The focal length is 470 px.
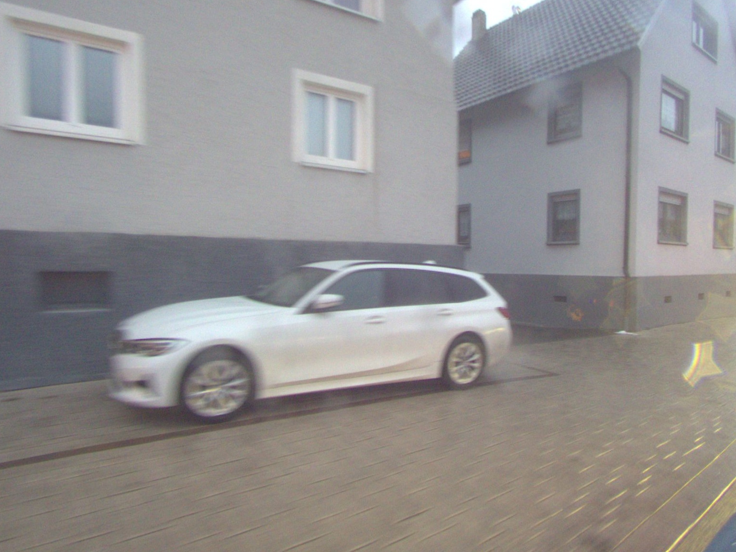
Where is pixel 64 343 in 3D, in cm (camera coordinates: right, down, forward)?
(-340, 73, 535)

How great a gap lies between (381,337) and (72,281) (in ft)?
11.8

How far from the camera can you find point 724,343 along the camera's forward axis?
981cm

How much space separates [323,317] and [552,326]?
9945mm

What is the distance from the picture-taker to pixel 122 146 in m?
5.65

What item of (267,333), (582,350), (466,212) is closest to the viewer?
(267,333)

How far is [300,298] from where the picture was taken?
4652 millimetres

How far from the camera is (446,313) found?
5414mm

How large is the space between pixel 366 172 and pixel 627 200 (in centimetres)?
771

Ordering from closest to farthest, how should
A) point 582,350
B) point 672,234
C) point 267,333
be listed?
point 267,333, point 582,350, point 672,234

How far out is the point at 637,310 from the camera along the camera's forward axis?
37.5 feet

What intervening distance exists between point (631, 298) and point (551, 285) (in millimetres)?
2237

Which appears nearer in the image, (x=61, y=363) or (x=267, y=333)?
(x=267, y=333)

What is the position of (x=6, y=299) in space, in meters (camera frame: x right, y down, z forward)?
(-3.83, 0.24, 5.07)

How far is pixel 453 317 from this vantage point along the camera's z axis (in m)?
5.46

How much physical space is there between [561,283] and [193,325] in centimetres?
1131

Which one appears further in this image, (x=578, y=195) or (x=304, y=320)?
(x=578, y=195)

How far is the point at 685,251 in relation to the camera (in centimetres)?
1300

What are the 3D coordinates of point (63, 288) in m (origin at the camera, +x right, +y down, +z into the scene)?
(-3.47, 0.13, 5.44)

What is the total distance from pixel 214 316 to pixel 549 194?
38.0 feet

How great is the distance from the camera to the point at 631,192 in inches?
451

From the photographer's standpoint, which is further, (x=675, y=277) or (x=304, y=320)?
(x=675, y=277)

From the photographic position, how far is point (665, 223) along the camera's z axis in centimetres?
1275
